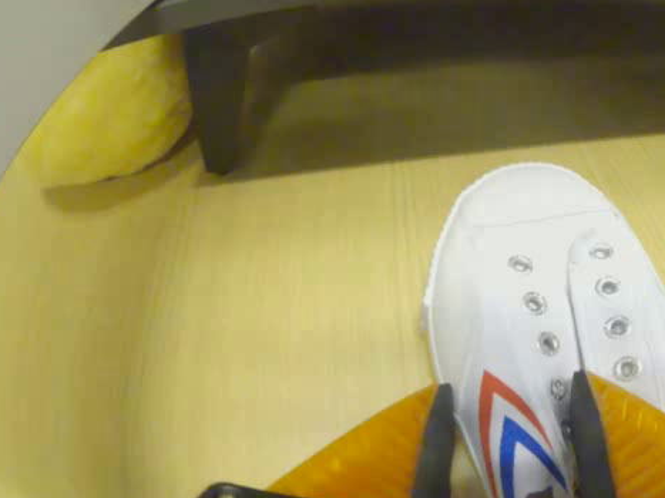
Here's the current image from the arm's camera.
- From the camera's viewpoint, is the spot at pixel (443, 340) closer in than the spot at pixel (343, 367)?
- Yes.
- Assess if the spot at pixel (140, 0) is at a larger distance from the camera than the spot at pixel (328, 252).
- No.
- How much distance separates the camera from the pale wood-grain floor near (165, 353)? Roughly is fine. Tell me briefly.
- Maybe 21 centimetres.
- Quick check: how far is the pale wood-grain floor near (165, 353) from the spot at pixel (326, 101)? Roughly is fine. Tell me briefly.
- My estimate is 20 centimetres.
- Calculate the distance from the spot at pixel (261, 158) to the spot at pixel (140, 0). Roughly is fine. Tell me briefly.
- Around 13 centimetres.
